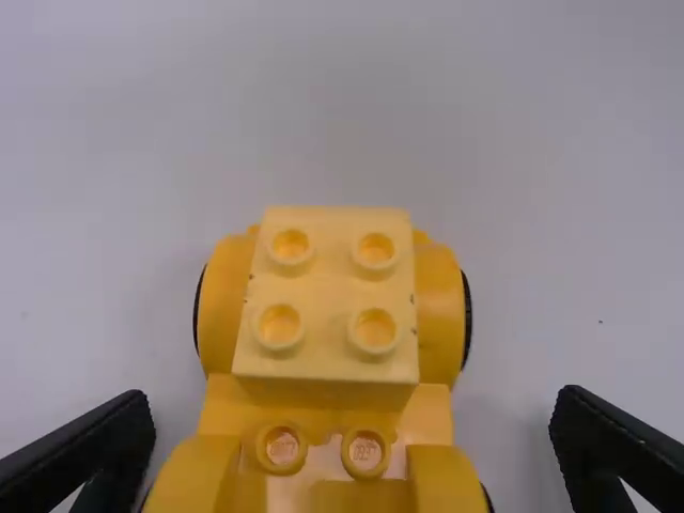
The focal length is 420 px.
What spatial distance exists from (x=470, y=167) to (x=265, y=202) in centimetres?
7.5

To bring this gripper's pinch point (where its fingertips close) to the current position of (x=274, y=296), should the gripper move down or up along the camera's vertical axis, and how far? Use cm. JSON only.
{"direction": "up", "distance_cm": 2.8}

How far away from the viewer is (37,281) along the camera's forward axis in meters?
0.122

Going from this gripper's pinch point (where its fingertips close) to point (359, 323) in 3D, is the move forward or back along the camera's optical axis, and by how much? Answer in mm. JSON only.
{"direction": "back", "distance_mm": 20}

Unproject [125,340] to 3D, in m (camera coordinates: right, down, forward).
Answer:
(-0.061, 0.022, 0.113)

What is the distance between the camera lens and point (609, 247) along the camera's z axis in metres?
0.135

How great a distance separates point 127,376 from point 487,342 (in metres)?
0.097

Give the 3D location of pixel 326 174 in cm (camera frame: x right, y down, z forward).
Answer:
(-0.9, -3.1, 14.9)

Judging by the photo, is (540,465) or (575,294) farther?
(575,294)

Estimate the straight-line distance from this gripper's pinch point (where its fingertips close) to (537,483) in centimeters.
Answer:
4.7

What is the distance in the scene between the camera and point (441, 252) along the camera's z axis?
0.096 m

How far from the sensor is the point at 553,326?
11.9 cm

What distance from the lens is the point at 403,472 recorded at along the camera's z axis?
7.8cm

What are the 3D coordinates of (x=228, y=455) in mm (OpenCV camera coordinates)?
(-22, 35, 73)

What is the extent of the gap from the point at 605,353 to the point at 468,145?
87mm

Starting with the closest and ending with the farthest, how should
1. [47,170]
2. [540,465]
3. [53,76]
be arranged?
1. [540,465]
2. [47,170]
3. [53,76]

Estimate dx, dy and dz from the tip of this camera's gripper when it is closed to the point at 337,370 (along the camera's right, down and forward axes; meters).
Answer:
(-0.003, -0.016, -0.023)

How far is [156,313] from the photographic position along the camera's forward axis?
117 millimetres

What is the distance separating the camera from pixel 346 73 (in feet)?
0.600

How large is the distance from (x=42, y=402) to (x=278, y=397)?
0.069m

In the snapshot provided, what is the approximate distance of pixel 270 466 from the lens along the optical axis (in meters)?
0.076

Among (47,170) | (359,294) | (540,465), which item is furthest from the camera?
(47,170)

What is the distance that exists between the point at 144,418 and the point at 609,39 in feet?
0.837

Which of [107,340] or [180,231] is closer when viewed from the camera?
[107,340]

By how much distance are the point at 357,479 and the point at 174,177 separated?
0.117m

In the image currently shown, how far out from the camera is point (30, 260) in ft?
0.413

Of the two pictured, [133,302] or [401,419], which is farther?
[133,302]
